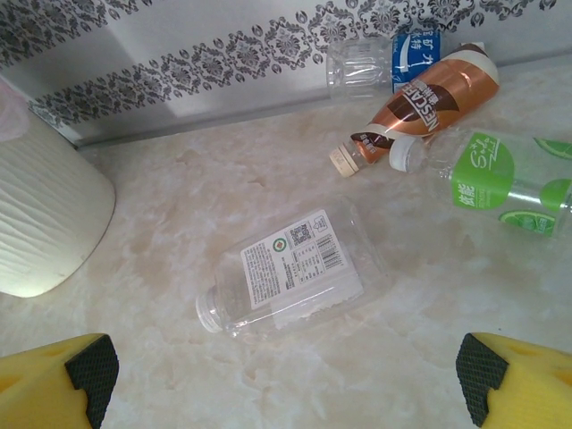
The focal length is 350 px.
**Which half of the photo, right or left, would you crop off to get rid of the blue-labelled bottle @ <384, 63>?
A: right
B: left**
A

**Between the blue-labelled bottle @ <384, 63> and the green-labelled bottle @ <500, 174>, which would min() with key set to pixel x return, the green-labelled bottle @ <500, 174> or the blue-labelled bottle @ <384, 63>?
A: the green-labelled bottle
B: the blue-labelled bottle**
B

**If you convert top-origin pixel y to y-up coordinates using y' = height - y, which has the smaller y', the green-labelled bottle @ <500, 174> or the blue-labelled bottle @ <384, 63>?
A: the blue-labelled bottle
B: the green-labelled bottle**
B

